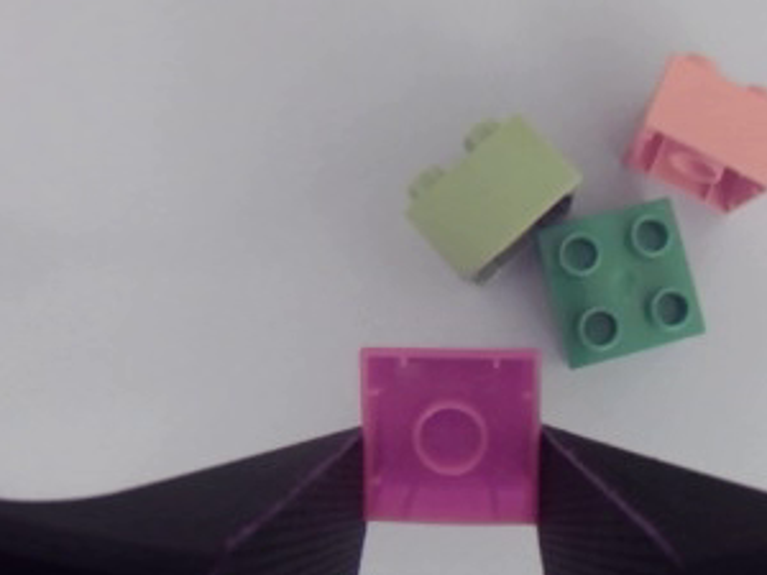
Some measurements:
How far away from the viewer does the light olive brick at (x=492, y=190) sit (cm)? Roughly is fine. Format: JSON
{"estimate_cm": 11}

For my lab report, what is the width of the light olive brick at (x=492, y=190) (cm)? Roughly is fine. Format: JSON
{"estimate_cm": 2}

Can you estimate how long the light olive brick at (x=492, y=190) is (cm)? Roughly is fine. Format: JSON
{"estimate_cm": 3}

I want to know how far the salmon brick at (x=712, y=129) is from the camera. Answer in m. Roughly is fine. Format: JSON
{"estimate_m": 0.11}

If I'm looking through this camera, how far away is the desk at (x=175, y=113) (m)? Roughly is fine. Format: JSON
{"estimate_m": 0.16}

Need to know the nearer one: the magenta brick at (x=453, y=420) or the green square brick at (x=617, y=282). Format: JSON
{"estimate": "magenta brick"}

